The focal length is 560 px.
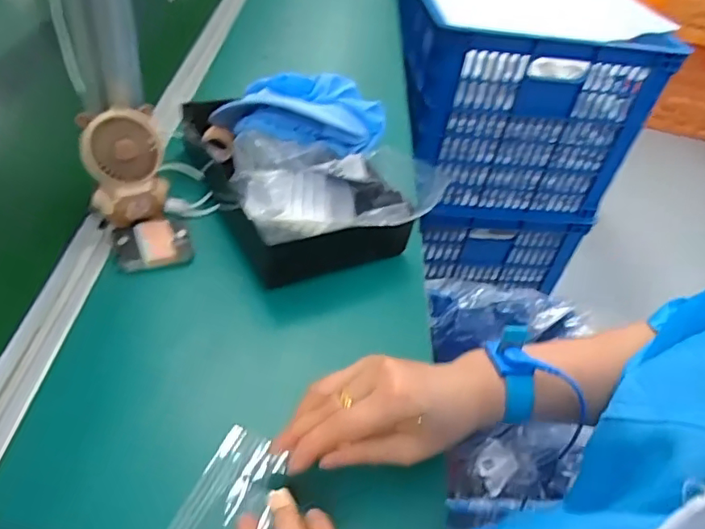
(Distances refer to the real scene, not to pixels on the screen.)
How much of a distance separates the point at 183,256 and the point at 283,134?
162 millimetres

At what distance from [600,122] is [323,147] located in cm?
72.3

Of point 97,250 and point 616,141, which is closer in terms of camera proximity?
point 97,250

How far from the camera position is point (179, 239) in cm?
52.3

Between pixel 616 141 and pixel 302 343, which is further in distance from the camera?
pixel 616 141

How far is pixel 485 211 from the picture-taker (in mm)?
1222

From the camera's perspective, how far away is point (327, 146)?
0.583 meters

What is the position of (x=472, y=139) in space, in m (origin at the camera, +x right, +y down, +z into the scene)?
(0.237, -0.248, 1.103)

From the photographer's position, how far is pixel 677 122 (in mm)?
2324

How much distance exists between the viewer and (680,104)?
2.272 m

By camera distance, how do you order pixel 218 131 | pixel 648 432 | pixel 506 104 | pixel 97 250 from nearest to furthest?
1. pixel 648 432
2. pixel 97 250
3. pixel 218 131
4. pixel 506 104

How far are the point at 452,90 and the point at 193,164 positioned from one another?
58.8 centimetres

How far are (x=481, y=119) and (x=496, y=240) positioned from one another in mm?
309

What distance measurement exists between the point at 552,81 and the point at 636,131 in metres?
0.220

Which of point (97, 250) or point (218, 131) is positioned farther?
point (218, 131)

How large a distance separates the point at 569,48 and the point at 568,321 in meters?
0.496

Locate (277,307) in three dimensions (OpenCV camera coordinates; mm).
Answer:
(-73, 41, 536)

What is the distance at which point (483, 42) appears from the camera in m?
0.937

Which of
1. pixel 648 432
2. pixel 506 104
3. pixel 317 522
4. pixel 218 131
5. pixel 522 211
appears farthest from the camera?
pixel 522 211

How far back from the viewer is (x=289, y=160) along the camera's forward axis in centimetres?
57.4

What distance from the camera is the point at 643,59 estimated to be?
0.979m

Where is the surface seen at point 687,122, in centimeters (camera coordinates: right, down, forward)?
(140.2, -59.2, 233.1)

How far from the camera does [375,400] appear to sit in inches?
13.78
